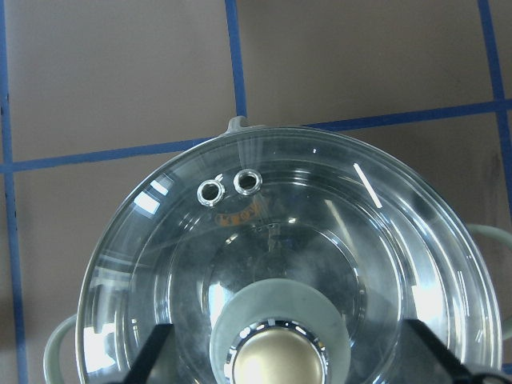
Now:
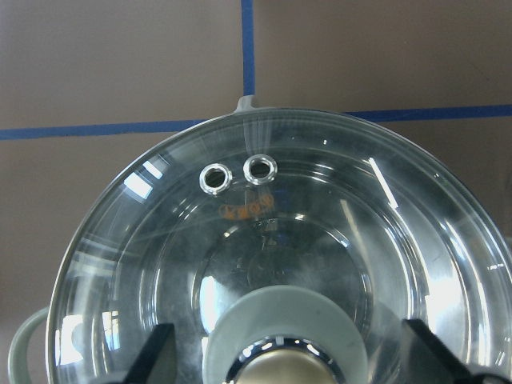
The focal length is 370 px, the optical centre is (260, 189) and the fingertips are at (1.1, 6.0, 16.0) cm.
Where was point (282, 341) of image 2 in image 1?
[273, 323]
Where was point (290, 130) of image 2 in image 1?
[273, 145]
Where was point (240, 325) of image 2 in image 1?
[239, 314]
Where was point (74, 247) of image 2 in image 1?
[93, 263]
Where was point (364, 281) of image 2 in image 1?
[356, 274]
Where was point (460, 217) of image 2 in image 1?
[432, 215]
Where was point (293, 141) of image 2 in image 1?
[277, 154]
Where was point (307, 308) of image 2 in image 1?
[295, 296]
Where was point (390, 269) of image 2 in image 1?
[379, 261]
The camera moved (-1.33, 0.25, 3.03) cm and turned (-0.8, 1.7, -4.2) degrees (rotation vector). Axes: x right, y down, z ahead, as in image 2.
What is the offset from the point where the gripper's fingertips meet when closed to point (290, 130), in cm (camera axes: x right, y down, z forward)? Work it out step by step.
In image 1: (273, 145)
Lens distortion: small
Corrected for the turn = (273, 145) rotated by (0.8, -1.7, 4.2) degrees = (265, 140)
Disparity in x = 265 - 290 = -25 px
Pixels from centre = 265 - 260 = 5 px
Depth = (focal length × move right - pixels from centre × move ahead) / disparity = (370 × (-1.33) - 5 × 3.03) / (-25) = (-492.1 - 15.15) / (-25) = -507.25 / (-25) = 20.3 cm
Right of the camera = (x - centre x) × depth / focal length = (290 - 260) × 20.3 / 370 = 1.6 cm
Down from the camera = (y - centre y) × depth / focal length = (130 - 189) × 20.3 / 370 = -3.2 cm
From the fingertips = (right, down, depth) - fingertips = (1.6, -3.2, 20.3) - (1.1, 6.0, 16.0) = (0.5, -9.2, 4.3) cm
If I closed now, would that point be between the fingertips? no
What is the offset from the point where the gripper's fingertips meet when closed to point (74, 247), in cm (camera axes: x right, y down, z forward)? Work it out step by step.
In image 1: (93, 263)
Lens distortion: small
Corrected for the turn = (93, 263) rotated by (0.8, -1.7, 4.2) degrees = (75, 246)
Disparity in x = 75 - 74 = 1 px, too small to triangulate
Depth by eye ≈ 19.4 cm
Right of the camera = (x - centre x) × depth / focal length = (74 - 260) × 19.4 / 370 = -9.8 cm
Down from the camera = (y - centre y) × depth / focal length = (247 - 189) × 19.4 / 370 = 3.0 cm
From the fingertips = (right, down, depth) - fingertips = (-9.8, 3.0, 19.4) - (1.1, 6.0, 16.0) = (-10.9, -3.0, 3.4) cm
If I closed now, would that point be between the fingertips? no
